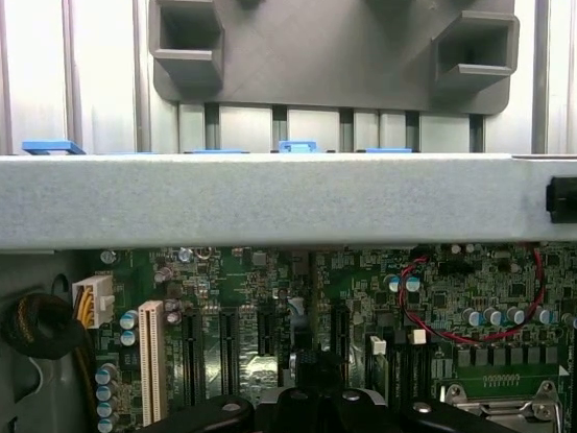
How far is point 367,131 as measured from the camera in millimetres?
248

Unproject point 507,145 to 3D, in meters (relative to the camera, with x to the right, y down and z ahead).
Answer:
(0.135, -0.044, 0.250)

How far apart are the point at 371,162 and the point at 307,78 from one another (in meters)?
0.180

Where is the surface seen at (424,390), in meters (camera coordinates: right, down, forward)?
(0.078, 0.100, 0.228)

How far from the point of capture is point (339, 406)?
100 mm

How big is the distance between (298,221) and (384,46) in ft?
0.665

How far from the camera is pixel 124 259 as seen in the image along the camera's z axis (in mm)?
224

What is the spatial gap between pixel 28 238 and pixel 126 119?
0.187 metres

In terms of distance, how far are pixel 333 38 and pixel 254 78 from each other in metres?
0.052

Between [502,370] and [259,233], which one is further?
[502,370]

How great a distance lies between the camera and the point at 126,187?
0.242 feet

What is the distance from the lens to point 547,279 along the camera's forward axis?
0.230 meters

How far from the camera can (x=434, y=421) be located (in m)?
0.093

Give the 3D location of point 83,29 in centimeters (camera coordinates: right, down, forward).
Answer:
(-11.8, -10.8, 24.2)

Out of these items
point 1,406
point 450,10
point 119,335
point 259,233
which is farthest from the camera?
point 450,10

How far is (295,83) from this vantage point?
0.795 feet

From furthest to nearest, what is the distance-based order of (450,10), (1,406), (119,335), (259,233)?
(450,10), (119,335), (1,406), (259,233)

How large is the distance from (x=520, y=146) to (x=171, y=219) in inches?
9.60

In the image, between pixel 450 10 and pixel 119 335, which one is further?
pixel 450 10

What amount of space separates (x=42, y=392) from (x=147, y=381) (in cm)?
4.9

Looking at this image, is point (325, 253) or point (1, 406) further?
point (325, 253)

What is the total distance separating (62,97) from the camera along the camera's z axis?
9.53 inches

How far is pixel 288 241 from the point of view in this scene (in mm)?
76
